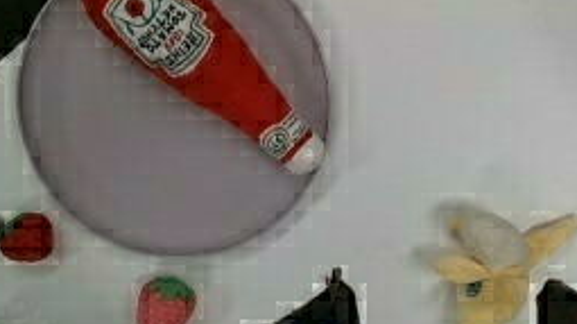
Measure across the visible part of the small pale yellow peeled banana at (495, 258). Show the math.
Real size ~ 7.7 cm
Edge pixels: (451, 226), (528, 282)
Apparent size = sqrt((528 - 451)**2 + (282 - 226)**2) = 95 px
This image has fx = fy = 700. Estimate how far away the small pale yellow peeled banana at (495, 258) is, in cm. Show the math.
Depth = focal length * real size / apparent size = 700 * 7.7 / 95 = 56.7 cm
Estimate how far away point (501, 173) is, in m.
0.594
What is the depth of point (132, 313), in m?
0.584
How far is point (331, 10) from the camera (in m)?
0.588
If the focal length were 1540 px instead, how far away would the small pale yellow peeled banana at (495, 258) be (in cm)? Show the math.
Depth = focal length * real size / apparent size = 1540 * 7.7 / 95 = 124.8 cm
